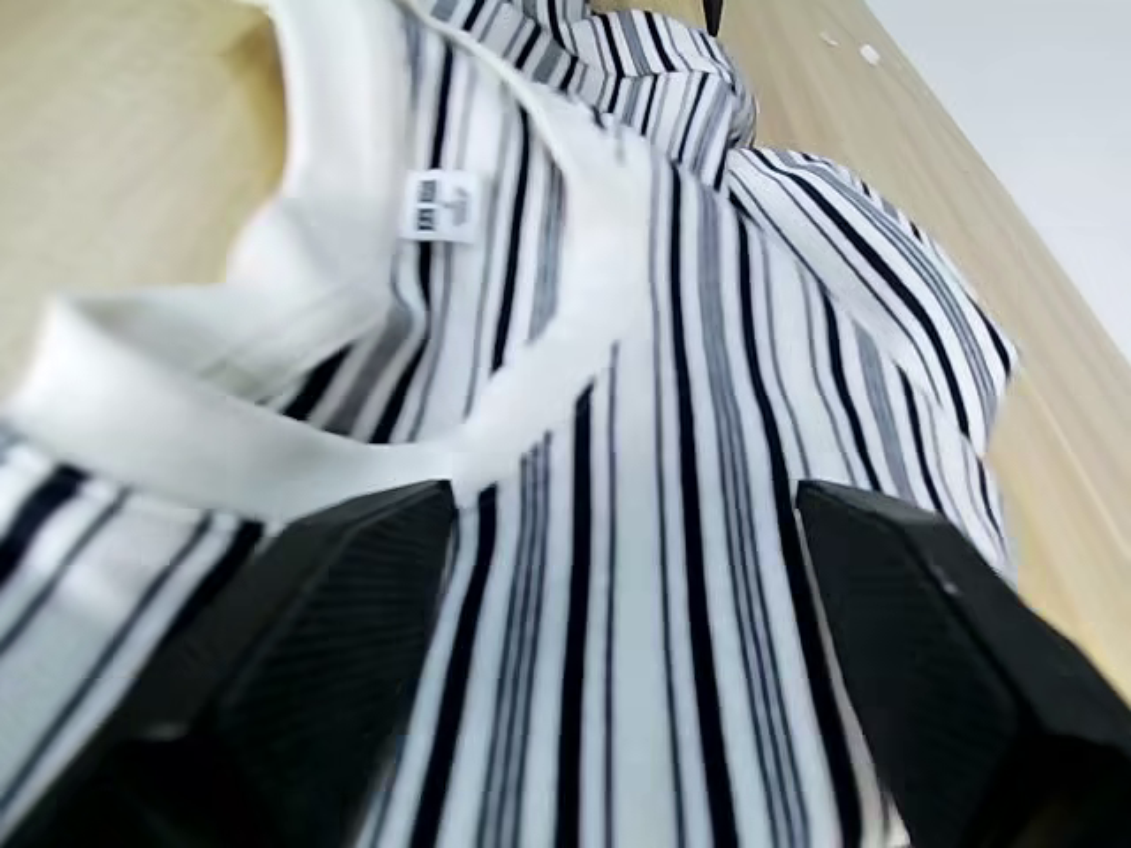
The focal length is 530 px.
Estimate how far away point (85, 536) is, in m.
0.084
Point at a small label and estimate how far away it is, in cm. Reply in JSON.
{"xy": [442, 202], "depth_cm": 14.6}
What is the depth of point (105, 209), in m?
0.112
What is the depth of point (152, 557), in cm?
8.7
